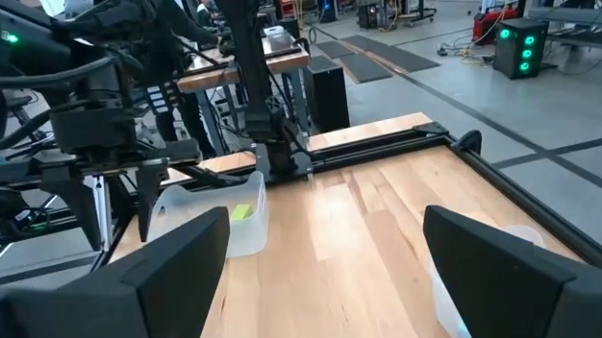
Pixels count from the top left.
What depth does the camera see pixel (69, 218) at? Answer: ~685 millimeters
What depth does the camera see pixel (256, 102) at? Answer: ~578 millimeters
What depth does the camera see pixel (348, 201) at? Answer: ~583 millimeters
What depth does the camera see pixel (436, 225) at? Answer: ~99 millimeters
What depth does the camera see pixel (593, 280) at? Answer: ~58 millimeters
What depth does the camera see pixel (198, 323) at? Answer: ~83 millimeters
